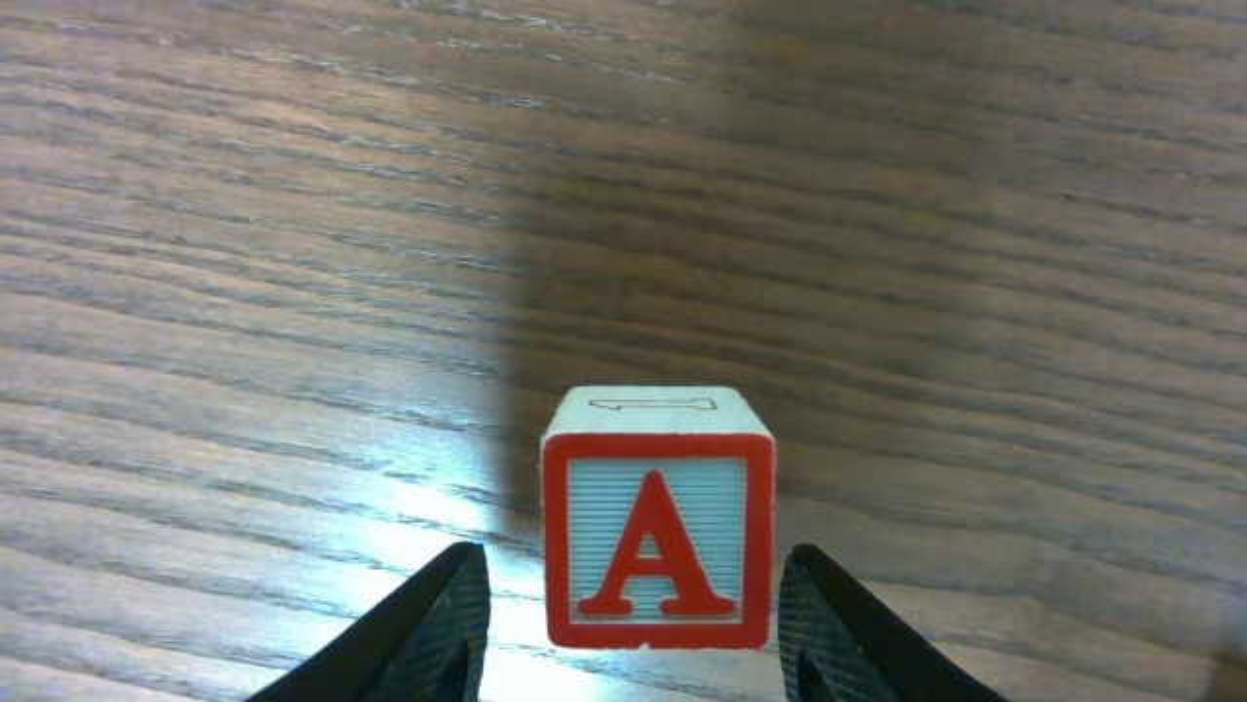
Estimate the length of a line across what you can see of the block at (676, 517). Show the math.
True size ≈ 2.9 cm
Endpoints: (544, 517), (772, 517)
Apparent size = 772 - 544 = 228 px
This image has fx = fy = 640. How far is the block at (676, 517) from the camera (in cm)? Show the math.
Depth = focal length × true size / apparent size = 640 × 2.9 / 228 = 8.1 cm
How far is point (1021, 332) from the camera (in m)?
0.107
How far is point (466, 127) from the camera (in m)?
0.103
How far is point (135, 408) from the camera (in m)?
0.111
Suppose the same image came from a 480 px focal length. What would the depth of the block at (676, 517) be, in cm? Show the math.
Depth = focal length × true size / apparent size = 480 × 2.9 / 228 = 6.1 cm
